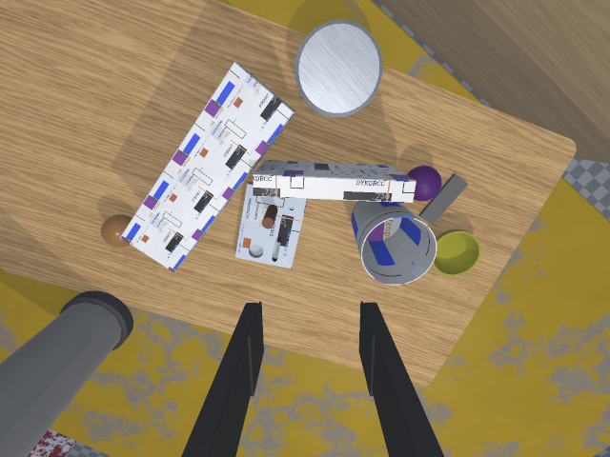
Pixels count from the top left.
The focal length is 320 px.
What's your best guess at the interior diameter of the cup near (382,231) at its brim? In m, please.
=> 0.068 metres
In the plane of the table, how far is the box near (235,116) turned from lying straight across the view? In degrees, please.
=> 51 deg
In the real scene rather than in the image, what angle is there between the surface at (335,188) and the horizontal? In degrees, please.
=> 0 deg
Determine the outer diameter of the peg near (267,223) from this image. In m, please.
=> 0.013 metres
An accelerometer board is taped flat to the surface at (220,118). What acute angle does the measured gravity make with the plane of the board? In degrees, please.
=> 90 deg
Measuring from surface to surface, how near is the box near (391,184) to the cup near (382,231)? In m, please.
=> 0.009 metres
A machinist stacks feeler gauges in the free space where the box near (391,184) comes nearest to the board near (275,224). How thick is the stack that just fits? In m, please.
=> 0.009 metres
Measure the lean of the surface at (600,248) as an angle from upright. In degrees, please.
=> 90 deg
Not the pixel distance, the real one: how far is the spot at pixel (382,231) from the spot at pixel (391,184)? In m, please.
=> 0.117 metres
